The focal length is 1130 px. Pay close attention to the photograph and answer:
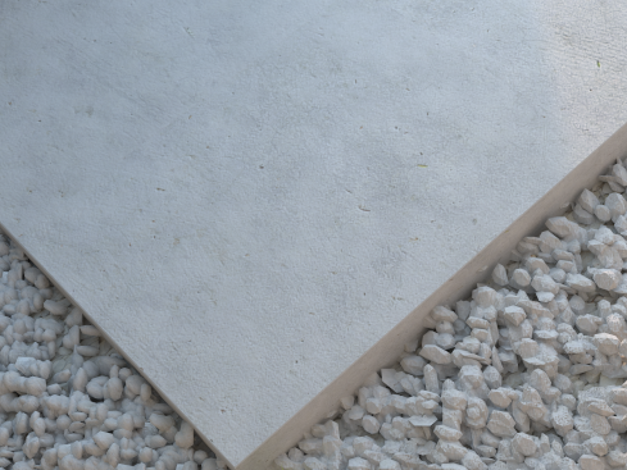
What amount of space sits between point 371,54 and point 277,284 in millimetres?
634

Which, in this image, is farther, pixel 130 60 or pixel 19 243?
pixel 130 60

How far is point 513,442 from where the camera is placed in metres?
2.03

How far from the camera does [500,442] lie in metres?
2.05

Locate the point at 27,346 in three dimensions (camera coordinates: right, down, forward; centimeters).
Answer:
(-59, 24, 244)

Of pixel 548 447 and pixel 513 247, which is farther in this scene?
pixel 513 247

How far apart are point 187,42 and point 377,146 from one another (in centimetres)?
59

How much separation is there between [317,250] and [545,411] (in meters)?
0.57

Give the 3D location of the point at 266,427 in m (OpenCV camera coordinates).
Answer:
(-0.09, 0.35, 2.09)

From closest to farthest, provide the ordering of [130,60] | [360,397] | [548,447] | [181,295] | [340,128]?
[548,447] < [360,397] < [181,295] < [340,128] < [130,60]

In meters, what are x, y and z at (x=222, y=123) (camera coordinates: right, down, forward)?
(-0.20, -0.25, 2.56)

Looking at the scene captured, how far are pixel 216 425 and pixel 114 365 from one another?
298 mm

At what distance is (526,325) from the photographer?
84.1 inches

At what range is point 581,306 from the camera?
2199 millimetres

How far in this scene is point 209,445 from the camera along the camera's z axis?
214cm

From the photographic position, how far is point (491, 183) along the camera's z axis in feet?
7.55

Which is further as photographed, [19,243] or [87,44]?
[87,44]

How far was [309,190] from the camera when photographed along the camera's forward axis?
239cm

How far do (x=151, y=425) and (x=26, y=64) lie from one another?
1028 mm

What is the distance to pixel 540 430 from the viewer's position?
81.7 inches

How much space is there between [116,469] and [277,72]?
970mm

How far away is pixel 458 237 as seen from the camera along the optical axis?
2.24 meters

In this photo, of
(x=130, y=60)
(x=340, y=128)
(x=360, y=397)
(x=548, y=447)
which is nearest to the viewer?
(x=548, y=447)
